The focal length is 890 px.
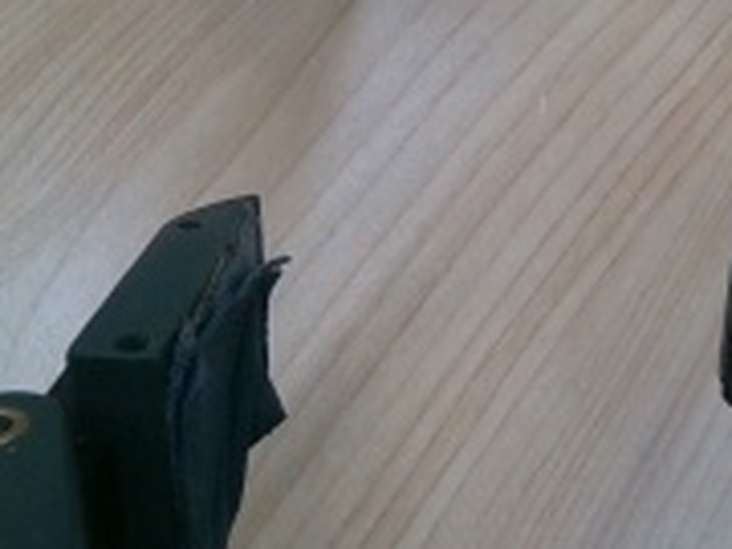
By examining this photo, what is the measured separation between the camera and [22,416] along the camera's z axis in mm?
72

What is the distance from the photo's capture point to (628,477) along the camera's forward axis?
0.155 meters

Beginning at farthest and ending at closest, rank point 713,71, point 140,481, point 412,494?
1. point 713,71
2. point 412,494
3. point 140,481

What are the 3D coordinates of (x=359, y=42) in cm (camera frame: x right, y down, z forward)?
(-0.1, -4.6, 17.6)

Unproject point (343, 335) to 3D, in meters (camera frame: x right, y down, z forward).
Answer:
(-0.004, 0.010, 0.154)

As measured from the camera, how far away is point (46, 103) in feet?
0.520

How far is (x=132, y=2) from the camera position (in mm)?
169

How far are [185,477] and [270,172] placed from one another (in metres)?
0.093

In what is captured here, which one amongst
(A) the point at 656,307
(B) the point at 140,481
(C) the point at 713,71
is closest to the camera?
(B) the point at 140,481

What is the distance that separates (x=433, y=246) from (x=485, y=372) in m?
0.025

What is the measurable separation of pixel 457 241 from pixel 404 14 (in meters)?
0.051

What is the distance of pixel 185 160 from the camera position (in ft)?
0.524

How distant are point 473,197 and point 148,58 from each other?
66 mm

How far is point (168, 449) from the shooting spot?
7.4 cm

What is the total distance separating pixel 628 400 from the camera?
0.160m

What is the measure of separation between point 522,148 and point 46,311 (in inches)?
3.67

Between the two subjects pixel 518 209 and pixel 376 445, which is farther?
pixel 518 209

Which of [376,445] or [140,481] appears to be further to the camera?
[376,445]

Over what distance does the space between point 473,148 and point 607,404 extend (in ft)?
0.181

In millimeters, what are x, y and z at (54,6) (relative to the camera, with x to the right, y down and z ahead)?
(-58, -50, 166)

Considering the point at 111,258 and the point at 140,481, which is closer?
the point at 140,481

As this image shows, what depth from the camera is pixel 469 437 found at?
5.98 inches

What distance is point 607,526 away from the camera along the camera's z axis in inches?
5.95
